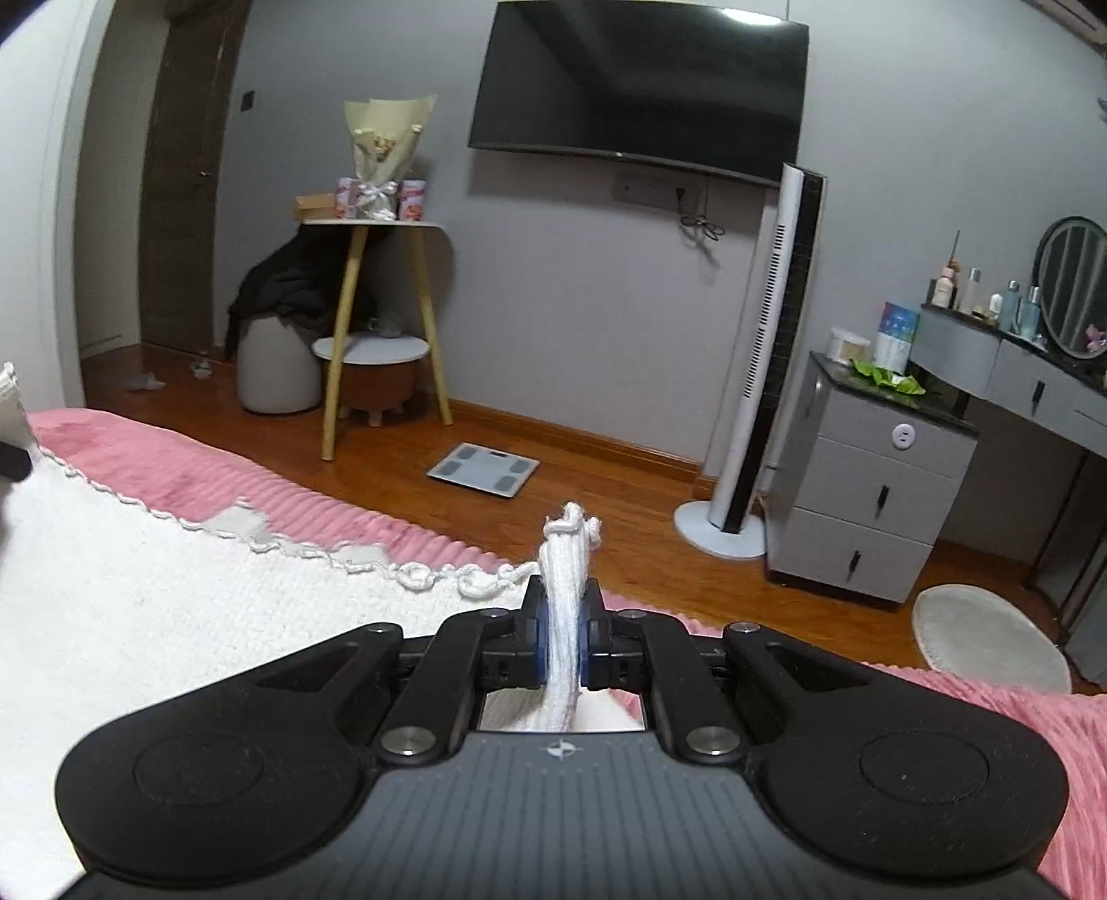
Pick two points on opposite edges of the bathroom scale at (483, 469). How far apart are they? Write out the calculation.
Real span ≈ 27.4 cm
Edge pixels: (441, 459), (526, 481)
Apparent span = √((526 − 441)² + (481 − 459)²) = 88 px
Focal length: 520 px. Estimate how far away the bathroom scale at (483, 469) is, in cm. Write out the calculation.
Depth = focal length × real span / apparent span = 520 × 27.4 / 88 = 161.9 cm
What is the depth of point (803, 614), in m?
1.122
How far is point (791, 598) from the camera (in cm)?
117.3
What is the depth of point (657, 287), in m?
1.506
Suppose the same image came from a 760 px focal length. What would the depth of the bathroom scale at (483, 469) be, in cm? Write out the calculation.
Depth = focal length × real span / apparent span = 760 × 27.4 / 88 = 236.6 cm
